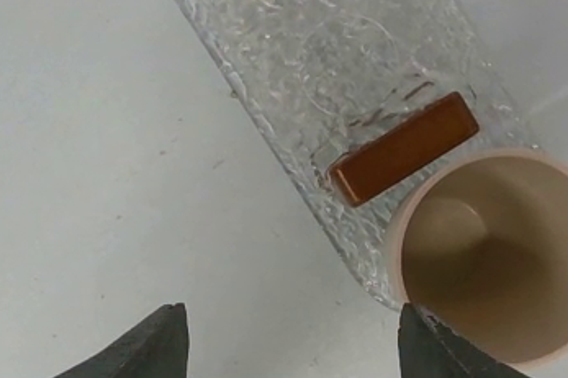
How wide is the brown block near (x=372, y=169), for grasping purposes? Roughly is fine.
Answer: 19 mm.
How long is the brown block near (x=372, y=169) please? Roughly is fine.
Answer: 59 mm.
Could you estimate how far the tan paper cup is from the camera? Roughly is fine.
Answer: 308 mm.
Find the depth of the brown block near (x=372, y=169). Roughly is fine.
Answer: 249 mm.
